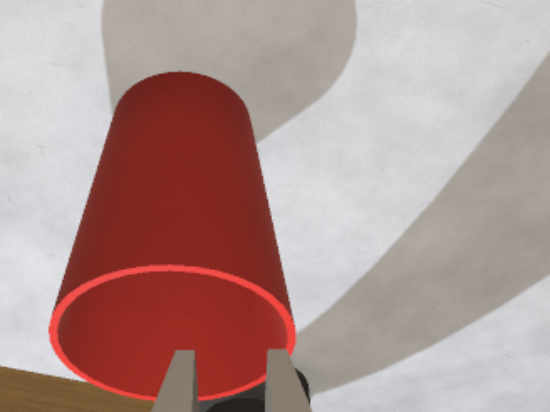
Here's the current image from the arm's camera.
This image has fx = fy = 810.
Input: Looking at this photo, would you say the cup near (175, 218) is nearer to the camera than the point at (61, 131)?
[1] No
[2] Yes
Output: 2
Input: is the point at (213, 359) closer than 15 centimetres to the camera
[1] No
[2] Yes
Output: 1
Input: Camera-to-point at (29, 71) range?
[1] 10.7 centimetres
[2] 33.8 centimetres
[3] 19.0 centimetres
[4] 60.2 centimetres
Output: 2
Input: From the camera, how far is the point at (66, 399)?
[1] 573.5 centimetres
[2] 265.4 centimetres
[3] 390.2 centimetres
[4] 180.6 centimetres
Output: 4
